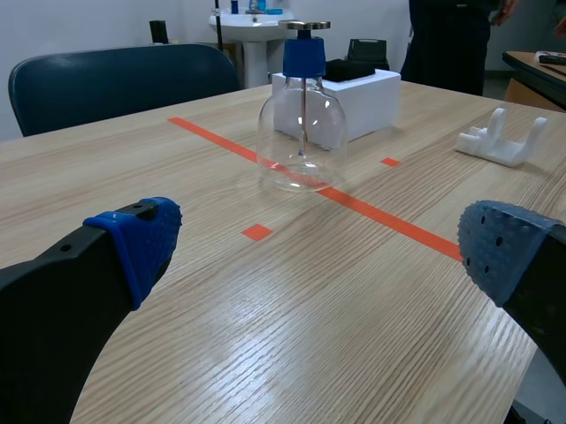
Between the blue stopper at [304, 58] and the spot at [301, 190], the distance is 12.4 centimeters.
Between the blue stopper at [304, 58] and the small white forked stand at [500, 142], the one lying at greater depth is the small white forked stand.
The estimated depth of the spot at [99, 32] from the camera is 166.8 centimeters.
